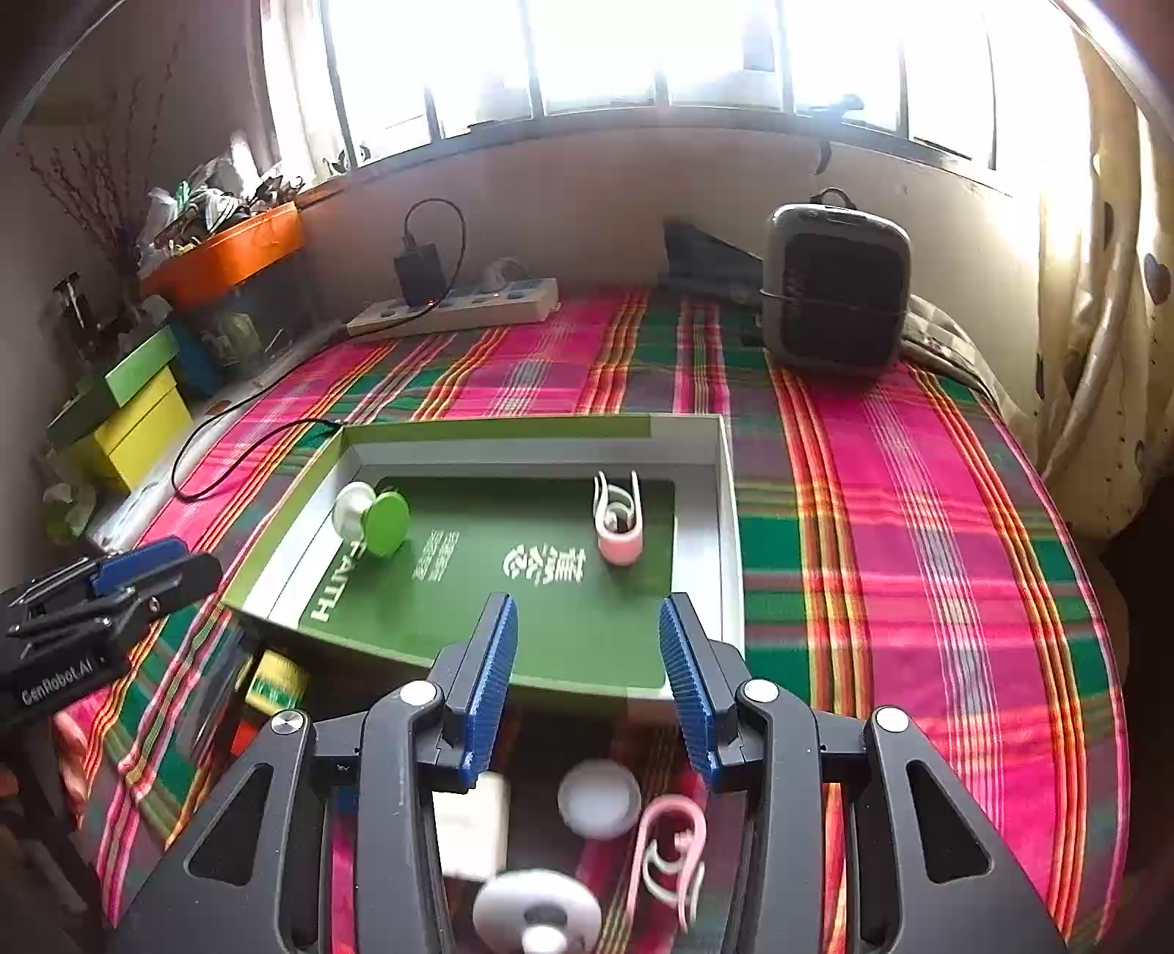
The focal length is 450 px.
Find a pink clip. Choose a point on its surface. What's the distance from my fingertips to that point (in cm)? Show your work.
Where the fingertips would meet: pixel (587, 617), depth ≈ 12.9 cm
Pink clip: pixel (621, 525), depth ≈ 21.4 cm
Forward = object depth − fingertip depth = 21.4 − 12.9 = 8.5 cm
Right of the fingertips ≈ 1.6 cm
Down from the fingertips ≈ -2.1 cm
Total distance = √(forward² + right² + down²) = √(8.5² + 1.6² + (-2.1)²) = 8.9 cm
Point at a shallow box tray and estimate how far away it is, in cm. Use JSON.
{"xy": [529, 430], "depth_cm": 25.0}
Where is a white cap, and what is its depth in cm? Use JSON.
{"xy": [599, 797], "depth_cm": 12.4}
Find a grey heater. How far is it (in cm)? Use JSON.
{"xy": [833, 287], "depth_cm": 26.5}
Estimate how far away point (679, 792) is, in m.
0.13
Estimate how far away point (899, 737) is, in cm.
5.8
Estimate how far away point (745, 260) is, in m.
0.40
